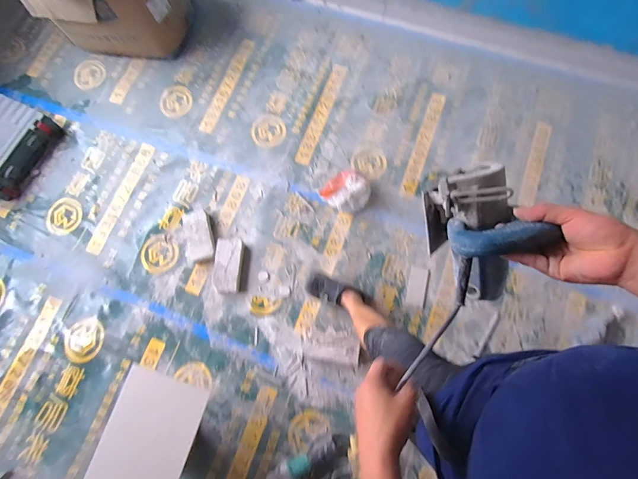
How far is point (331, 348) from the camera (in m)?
1.261
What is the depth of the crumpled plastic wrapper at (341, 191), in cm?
141.7
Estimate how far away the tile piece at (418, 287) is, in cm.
136.0
